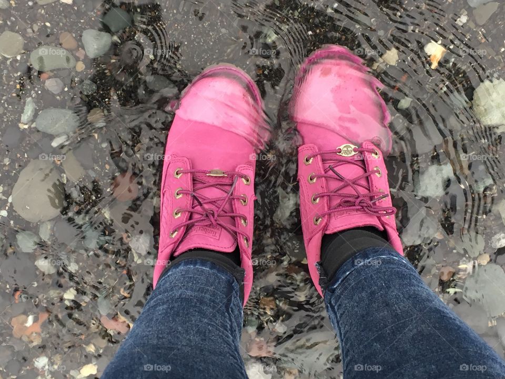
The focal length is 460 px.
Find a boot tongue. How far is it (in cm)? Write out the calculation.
Location: (350, 175)
Edge pixels: (341, 138), (354, 227)
Size in the image = √((354 - 341)² + (227 - 138)²) = 90 px
Actual size ≈ 9.0 cm
Depth = focal length · actual size / size in the image = 460 · 9.0 / 90 = 46.0 cm
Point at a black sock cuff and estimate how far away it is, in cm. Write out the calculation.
Location: (214, 258)
Edge pixels: (174, 258), (243, 270)
Size in the image = √((243 - 174)² + (270 - 258)²) = 70 px
Actual size ≈ 6.4 cm
Depth = focal length · actual size / size in the image = 460 · 6.4 / 70 = 42.1 cm
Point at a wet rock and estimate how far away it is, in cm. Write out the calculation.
Location: (38, 192)
Edge pixels: (34, 221), (41, 160)
Size in the image = √((41 - 34)² + (221 - 160)²) = 61 px
Actual size ≈ 6.5 cm
Depth = focal length · actual size / size in the image = 460 · 6.5 / 61 = 49.0 cm
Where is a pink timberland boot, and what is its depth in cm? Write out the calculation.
Location: (340, 150)
Edge pixels: (321, 293), (334, 45)
Size in the image = √((334 - 321)² + (293 - 45)²) = 248 px
Actual size ≈ 26.0 cm
Depth = focal length · actual size / size in the image = 460 · 26.0 / 248 = 48.2 cm
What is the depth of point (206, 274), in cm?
38.5
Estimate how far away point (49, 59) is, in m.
0.474
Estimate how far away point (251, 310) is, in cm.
50.0
